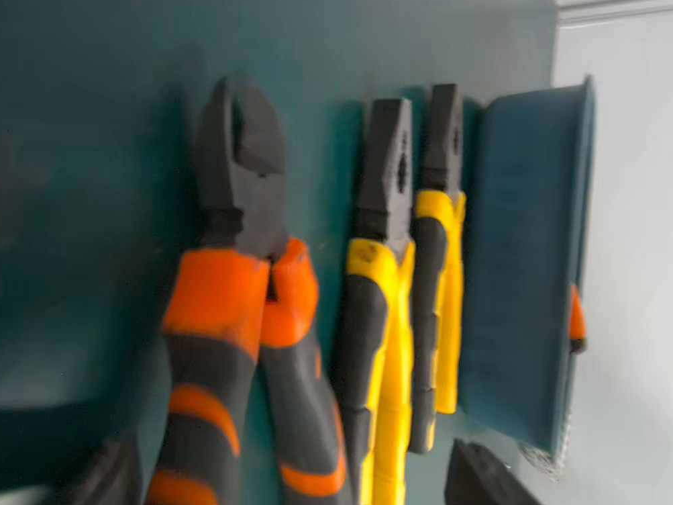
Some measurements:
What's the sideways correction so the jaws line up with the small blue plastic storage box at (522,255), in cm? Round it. 14 right
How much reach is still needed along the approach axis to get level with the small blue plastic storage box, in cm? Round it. 18
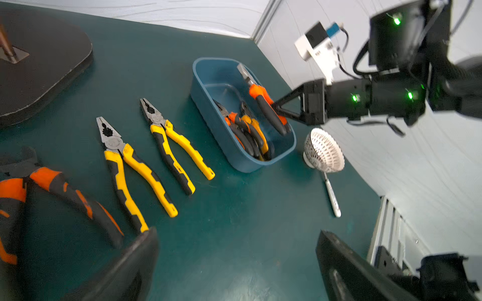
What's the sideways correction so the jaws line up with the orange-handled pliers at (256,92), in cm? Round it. 3 right
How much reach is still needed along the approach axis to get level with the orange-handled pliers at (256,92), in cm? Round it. 25
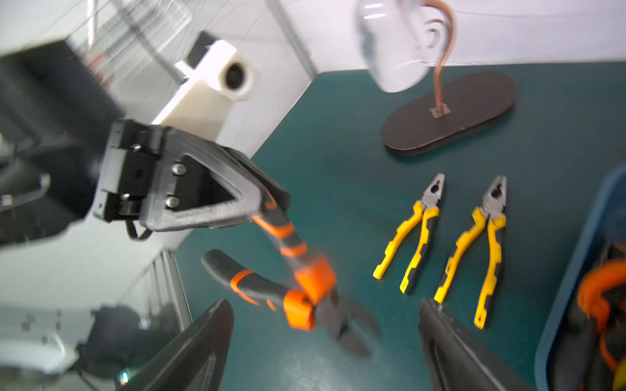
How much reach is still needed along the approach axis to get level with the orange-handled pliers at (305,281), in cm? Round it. 3
